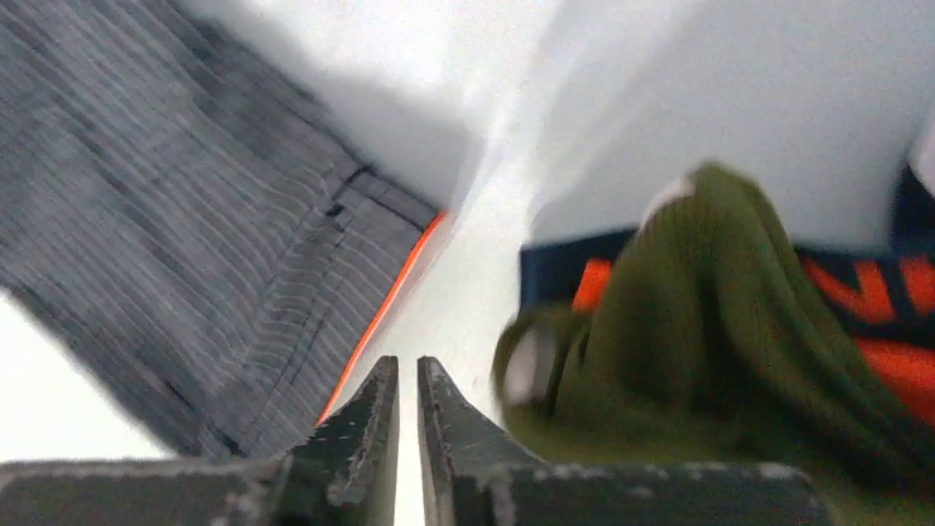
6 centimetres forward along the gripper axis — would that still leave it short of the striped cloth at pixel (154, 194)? Yes.
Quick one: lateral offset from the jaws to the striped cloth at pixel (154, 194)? 10.6 centimetres left to line up with the striped cloth at pixel (154, 194).
